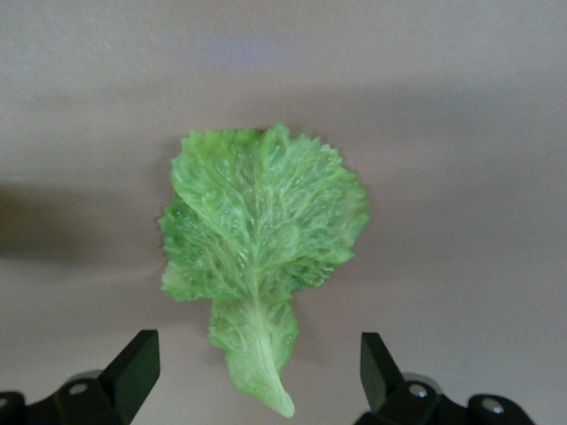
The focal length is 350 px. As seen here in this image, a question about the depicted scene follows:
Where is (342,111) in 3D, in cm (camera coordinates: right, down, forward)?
(3.3, -5.5, 18.9)

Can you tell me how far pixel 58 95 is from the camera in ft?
0.568

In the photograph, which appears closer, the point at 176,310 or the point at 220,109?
the point at 220,109

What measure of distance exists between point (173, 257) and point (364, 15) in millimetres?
169

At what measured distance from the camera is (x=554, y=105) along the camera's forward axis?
7.81 inches

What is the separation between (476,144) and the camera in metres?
0.203

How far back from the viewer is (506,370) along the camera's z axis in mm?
274

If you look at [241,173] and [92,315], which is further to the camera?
[92,315]

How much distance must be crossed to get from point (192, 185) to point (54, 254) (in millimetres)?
105

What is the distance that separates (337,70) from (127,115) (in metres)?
0.113

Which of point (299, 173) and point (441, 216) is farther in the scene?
point (441, 216)

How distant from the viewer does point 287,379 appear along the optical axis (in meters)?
0.256

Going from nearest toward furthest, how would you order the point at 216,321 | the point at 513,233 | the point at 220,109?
the point at 220,109 < the point at 216,321 < the point at 513,233

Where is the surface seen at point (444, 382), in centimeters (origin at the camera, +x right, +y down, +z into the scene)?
(12.9, 13.6, 27.2)

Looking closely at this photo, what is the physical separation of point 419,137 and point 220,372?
208 mm

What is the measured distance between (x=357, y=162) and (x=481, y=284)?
13.2cm

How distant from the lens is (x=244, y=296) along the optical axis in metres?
0.197

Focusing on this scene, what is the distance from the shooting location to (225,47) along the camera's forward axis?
0.566ft

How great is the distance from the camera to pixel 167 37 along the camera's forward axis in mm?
169

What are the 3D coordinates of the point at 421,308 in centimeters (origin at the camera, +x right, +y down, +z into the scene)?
(9.8, 6.8, 24.3)

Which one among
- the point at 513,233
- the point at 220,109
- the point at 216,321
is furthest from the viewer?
the point at 513,233

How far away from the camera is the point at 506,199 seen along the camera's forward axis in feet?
0.714

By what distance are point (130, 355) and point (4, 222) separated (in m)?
0.130
